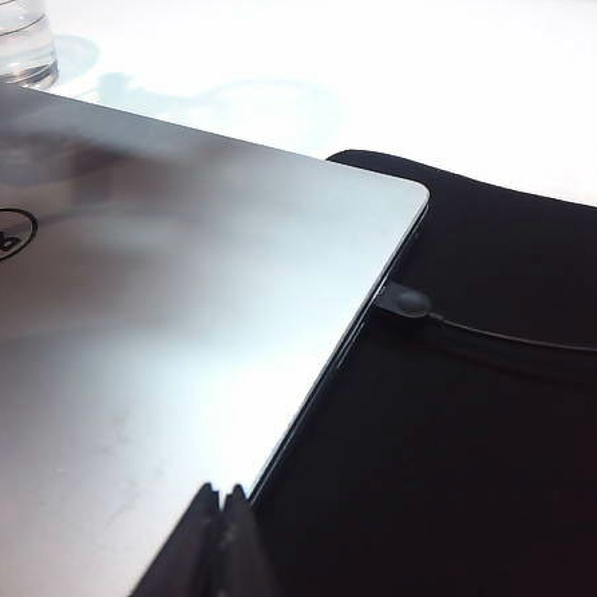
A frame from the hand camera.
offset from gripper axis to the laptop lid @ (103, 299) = 6.1 cm to the left; 4.7 cm down
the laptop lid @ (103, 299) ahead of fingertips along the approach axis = 12.8 cm
